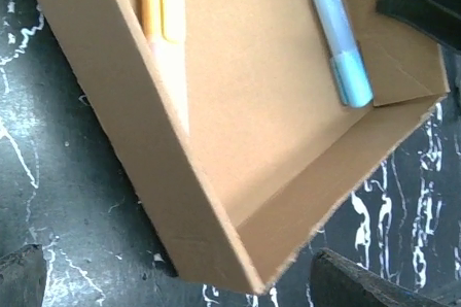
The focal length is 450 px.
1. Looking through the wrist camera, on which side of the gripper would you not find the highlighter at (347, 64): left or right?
left
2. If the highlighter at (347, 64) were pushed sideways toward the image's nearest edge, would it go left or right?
right
